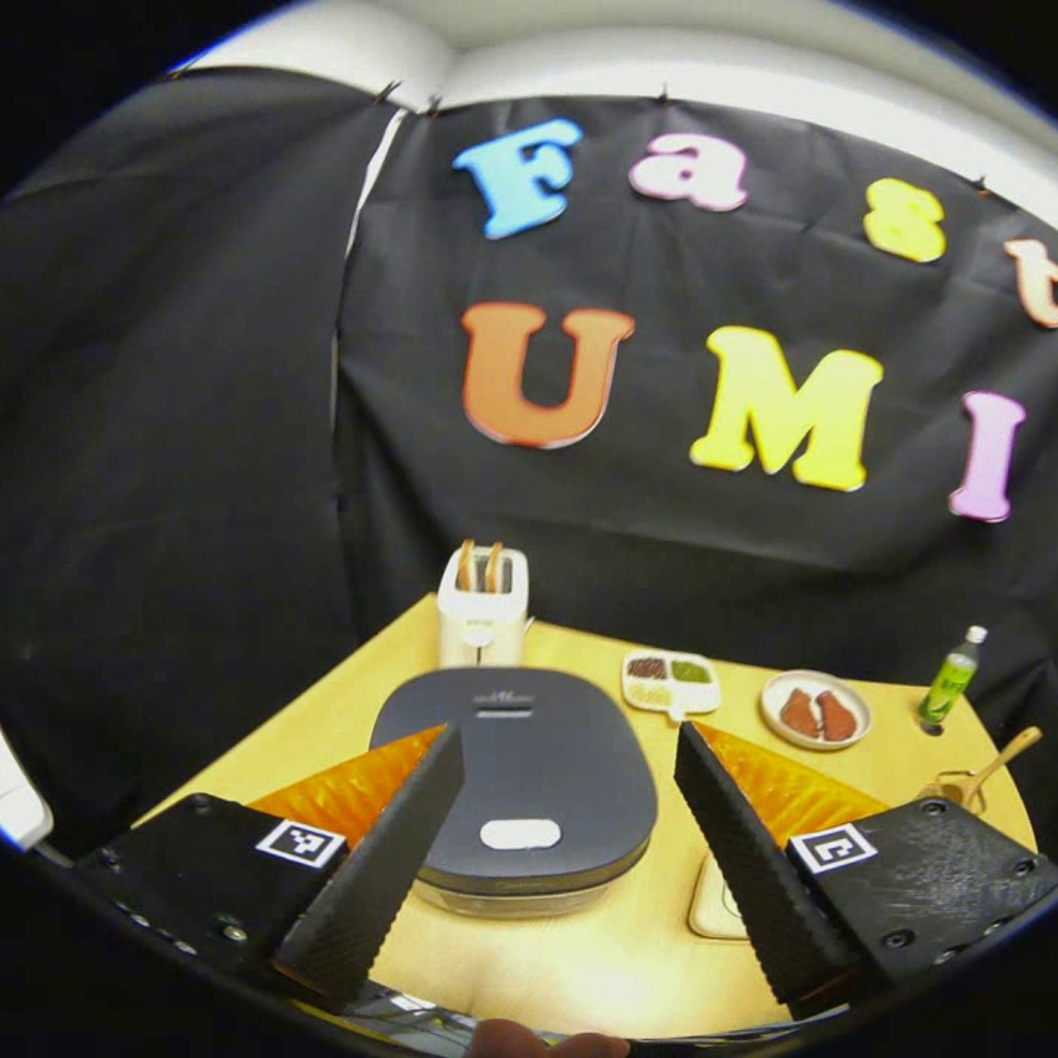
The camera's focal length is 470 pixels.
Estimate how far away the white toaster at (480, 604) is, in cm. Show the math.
Real size ≈ 11.4 cm
Opposite edges: (437, 605), (528, 603)
Size in the image = √((528 - 437)² + (605 - 603)²) = 91 px
Distance = focal length · real size / size in the image = 470 · 11.4 / 91 = 58.9 cm
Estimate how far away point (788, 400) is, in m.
0.742
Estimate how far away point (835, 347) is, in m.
0.692
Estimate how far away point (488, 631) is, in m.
0.556
